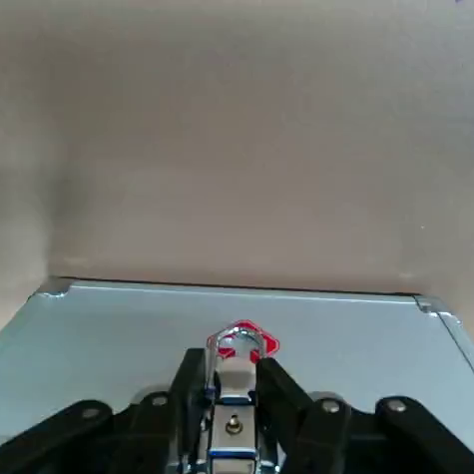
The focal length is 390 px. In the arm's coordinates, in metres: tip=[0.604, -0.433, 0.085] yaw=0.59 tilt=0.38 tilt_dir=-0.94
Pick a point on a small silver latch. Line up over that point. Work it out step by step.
Small silver latch: pixel (234, 394)
Going straight down, the gripper lands at: (236, 370)
Error right in the image ~ -0.001 m
Error up in the image ~ -0.003 m
Image right, in the arm's axes = (cos(yaw), sin(yaw)) = (cos(0.59), sin(0.59)) = (0.831, 0.556)
Image up, in the arm's axes = (-sin(yaw), cos(yaw)) = (-0.556, 0.831)
Move = error right * image right + error up * image up = -0.001 * (0.831, 0.556) + (-0.003) * (-0.556, 0.831) = (0.001, -0.003) m
Goal = tip + move = (0.604, -0.433) + (0.001, -0.003) = (0.605, -0.436) m
Length of the move = sqrt(0.001**2 + (-0.003)**2) = 0.003 m
Already lined up (within 0.02 m)? 0.003 < 0.02, so yes
